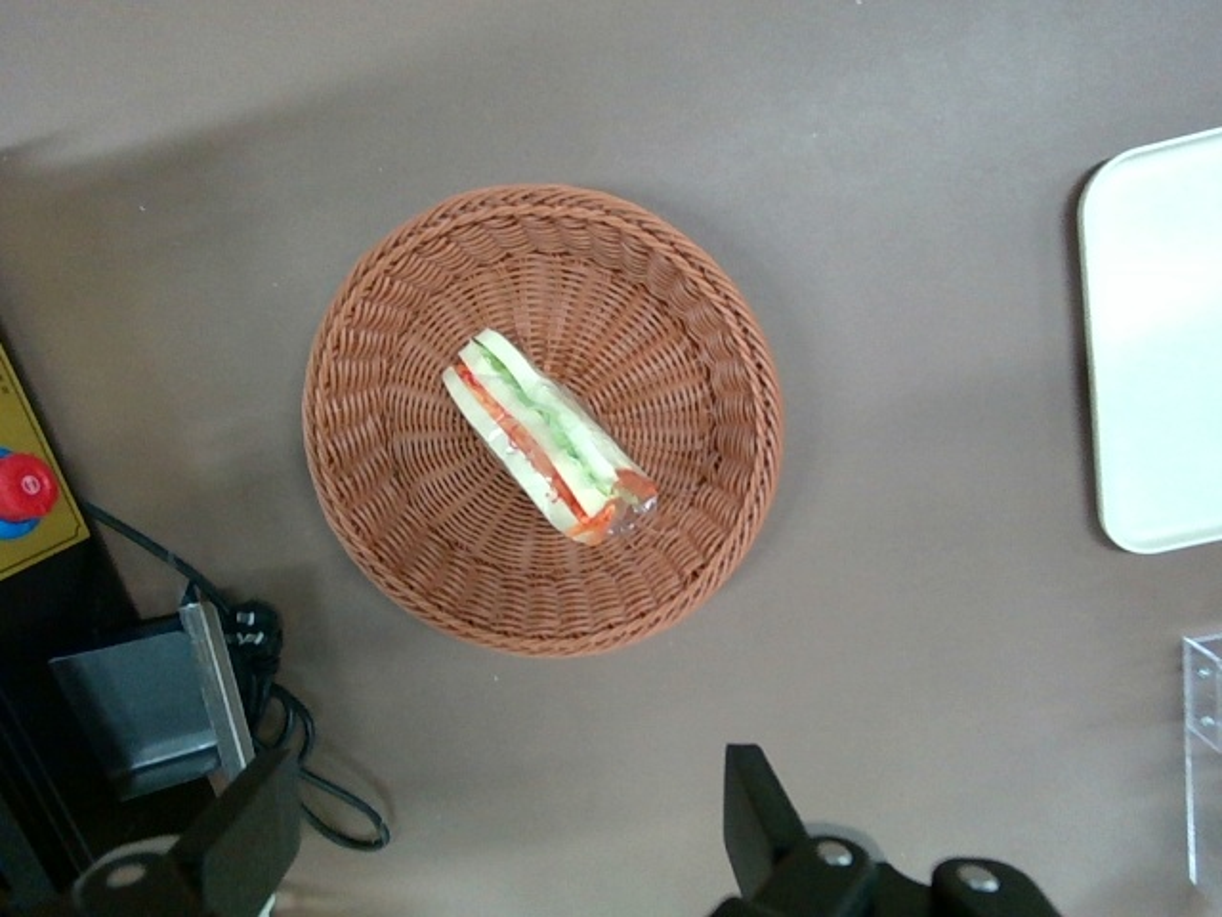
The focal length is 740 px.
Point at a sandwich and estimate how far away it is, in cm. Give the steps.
Location: (550, 440)
Edges: (510, 473), (580, 408)
Span in pixels = √((580 - 510)² + (473 - 408)²) = 96 px
True span ≈ 5.4 cm
Depth = focal length · true span / span in pixels = 740 · 5.4 / 96 = 41.6 cm
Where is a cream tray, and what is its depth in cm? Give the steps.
Location: (1156, 384)
Edges: (1149, 144), (1149, 553)
Span in pixels = 553 - 144 = 409 px
True span ≈ 26.9 cm
Depth = focal length · true span / span in pixels = 740 · 26.9 / 409 = 48.7 cm
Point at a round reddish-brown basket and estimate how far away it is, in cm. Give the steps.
Location: (384, 516)
Edges: (302, 421), (781, 421)
Span in pixels = 781 - 302 = 479 px
True span ≈ 29.4 cm
Depth = focal length · true span / span in pixels = 740 · 29.4 / 479 = 45.4 cm
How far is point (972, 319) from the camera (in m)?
0.483
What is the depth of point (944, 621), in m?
0.535
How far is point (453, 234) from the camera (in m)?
0.431
